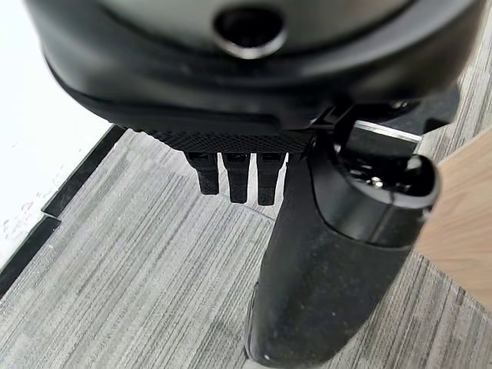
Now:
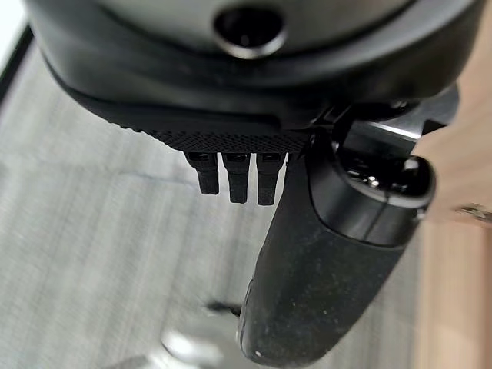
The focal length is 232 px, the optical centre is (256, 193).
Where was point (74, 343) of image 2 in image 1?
[128, 330]
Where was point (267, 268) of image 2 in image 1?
on the gripper
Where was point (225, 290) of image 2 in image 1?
hidden
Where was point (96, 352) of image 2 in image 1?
[142, 346]
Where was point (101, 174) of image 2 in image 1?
[196, 191]
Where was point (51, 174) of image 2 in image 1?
[159, 181]
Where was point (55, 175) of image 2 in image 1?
[162, 182]
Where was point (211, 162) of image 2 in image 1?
on the gripper
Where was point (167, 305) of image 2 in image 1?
[213, 327]
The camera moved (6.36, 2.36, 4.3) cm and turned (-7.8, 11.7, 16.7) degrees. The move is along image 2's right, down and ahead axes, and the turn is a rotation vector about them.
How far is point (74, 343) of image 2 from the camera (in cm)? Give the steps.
In image 1: (128, 330)
Lens distortion: small
Corrected for the turn = (128, 330) rotated by (7.8, -11.7, -16.7) degrees = (118, 342)
Shift in x = 118 - 74 = 44 px
Pixels from centre = 118 - 256 = -138 px
Depth = (focal length × move right - pixels from centre × move ahead) / shift = (232 × 6.36 - (-138) × 4.3) / 44 = (1475.52 - (-593.4)) / 44 = 2068.92 / 44 = 47.0 cm
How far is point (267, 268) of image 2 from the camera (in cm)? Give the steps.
In image 1: it moves with the camera, so can't triangulate
Depth ≈ 7.5 cm
